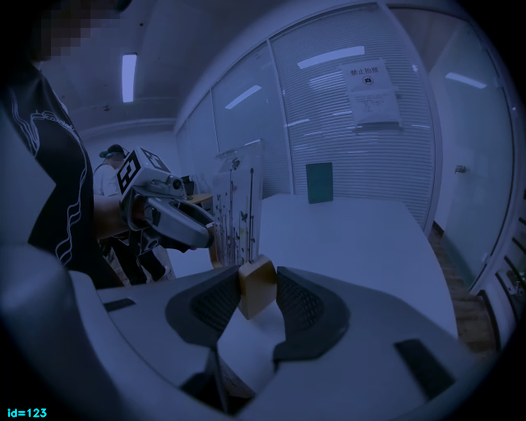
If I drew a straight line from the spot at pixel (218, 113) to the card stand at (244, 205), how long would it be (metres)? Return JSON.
{"answer_m": 1.94}
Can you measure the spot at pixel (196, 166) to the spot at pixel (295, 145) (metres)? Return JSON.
{"answer_m": 2.14}
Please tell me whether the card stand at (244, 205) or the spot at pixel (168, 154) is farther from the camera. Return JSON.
{"answer": "spot at pixel (168, 154)"}
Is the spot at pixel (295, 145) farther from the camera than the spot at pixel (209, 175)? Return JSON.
{"answer": false}
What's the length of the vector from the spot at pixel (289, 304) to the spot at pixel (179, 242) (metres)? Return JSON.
{"answer_m": 0.14}
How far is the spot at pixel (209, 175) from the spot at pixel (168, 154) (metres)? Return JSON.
{"answer_m": 1.97}
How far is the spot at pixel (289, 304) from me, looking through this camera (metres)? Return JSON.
{"answer_m": 0.08}
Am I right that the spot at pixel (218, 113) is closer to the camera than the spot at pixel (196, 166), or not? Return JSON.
{"answer": true}
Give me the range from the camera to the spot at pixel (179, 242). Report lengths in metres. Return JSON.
{"answer_m": 0.14}
